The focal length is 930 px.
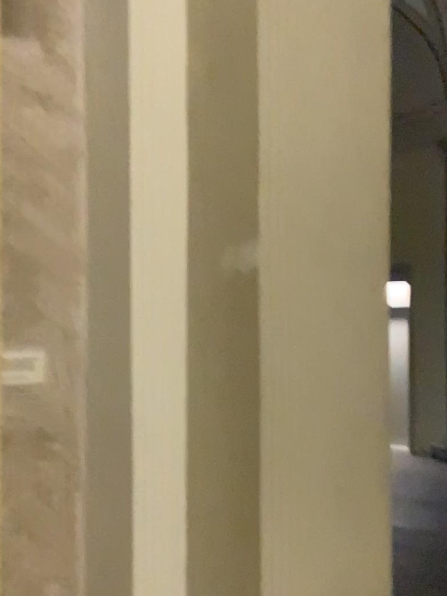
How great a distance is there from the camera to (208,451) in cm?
209

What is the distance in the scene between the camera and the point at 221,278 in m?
2.08

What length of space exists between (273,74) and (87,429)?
0.90 m

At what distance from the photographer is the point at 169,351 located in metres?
2.11

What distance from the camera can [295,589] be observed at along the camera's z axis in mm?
2104

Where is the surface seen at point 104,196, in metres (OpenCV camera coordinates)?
(-0.27, -0.23, 2.08)

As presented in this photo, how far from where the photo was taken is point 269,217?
2.06 meters

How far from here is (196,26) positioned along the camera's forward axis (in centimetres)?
215

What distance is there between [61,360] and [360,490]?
2.71 ft

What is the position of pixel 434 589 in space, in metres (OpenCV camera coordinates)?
(1.03, 1.43, 4.56)

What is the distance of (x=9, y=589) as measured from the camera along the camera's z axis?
6.39 feet

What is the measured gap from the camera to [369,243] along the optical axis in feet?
7.83

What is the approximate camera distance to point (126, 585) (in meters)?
2.02

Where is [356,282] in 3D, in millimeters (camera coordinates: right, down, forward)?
(331, -38, 2338)

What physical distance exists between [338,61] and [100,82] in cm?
60
